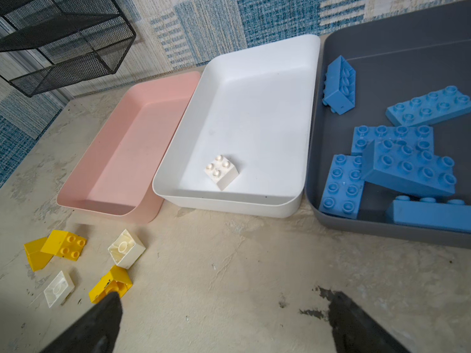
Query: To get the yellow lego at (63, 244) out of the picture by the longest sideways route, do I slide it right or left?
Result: Right.
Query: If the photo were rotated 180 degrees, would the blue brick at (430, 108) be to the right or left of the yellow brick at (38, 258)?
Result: Left.
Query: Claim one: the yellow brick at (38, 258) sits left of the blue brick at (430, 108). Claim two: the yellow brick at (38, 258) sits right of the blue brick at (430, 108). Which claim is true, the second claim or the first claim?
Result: The first claim.
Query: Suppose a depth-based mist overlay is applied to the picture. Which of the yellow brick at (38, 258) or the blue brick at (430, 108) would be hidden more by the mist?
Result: The yellow brick.
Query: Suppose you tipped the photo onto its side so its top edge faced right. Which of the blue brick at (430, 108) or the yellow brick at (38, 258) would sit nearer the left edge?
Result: The yellow brick.
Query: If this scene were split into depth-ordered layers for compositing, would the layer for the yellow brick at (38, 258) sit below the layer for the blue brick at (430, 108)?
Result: Yes.
